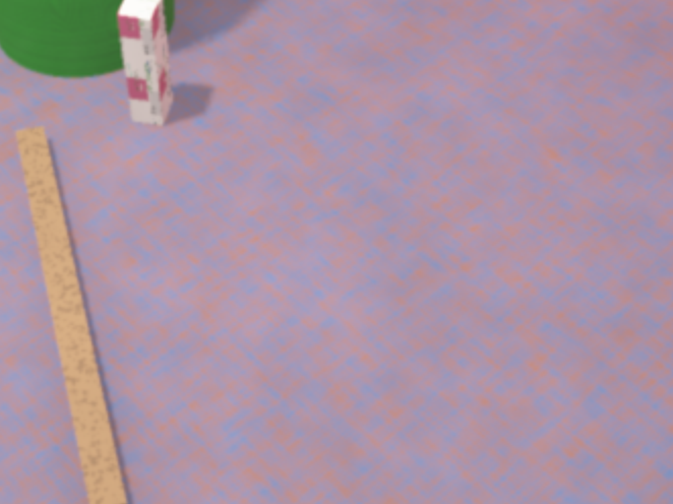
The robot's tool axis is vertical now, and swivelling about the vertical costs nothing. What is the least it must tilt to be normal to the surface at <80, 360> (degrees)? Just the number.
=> 0
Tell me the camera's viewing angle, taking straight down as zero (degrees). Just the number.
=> 41
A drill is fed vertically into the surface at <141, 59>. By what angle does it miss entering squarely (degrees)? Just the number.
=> 90
